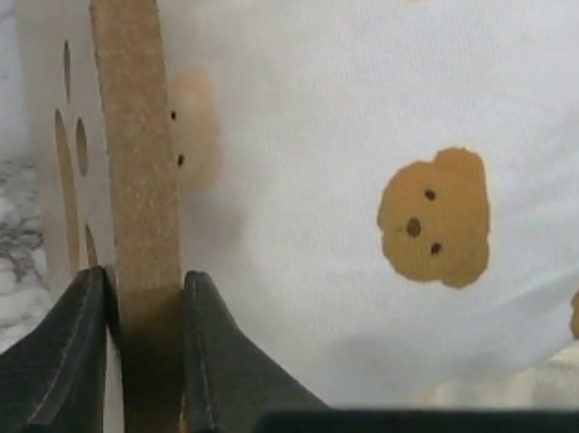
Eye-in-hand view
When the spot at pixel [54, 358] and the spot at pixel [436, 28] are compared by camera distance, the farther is the spot at pixel [436, 28].
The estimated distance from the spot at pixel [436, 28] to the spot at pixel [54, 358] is 5.0 inches.
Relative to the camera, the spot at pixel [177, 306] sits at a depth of 5.0 inches.
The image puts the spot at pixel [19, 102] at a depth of 14.5 inches.
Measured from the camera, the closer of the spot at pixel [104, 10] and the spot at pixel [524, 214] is the spot at pixel [104, 10].
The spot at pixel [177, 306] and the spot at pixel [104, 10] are 2.1 inches apart.
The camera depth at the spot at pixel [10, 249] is 13.9 inches.
